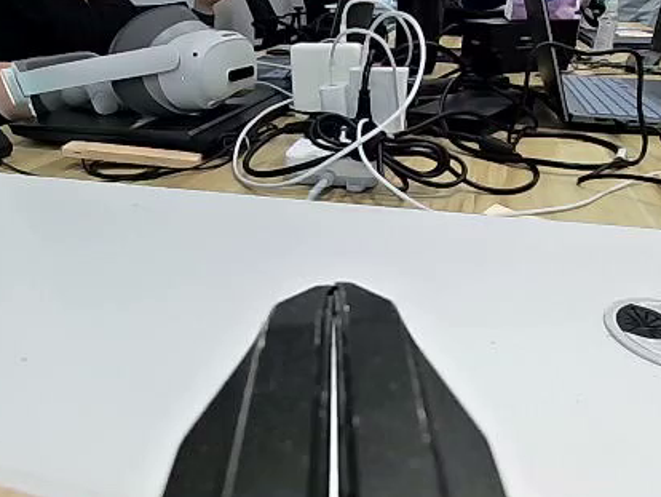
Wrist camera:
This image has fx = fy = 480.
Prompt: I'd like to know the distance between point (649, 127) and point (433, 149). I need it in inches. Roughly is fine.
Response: Approx. 13 in.

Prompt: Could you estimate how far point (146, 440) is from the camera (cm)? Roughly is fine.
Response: Approx. 19 cm.

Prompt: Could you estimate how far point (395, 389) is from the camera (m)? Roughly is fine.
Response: Approx. 0.07 m.

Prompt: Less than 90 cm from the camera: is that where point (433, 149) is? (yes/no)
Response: Yes.

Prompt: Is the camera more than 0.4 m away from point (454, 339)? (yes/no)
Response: No.

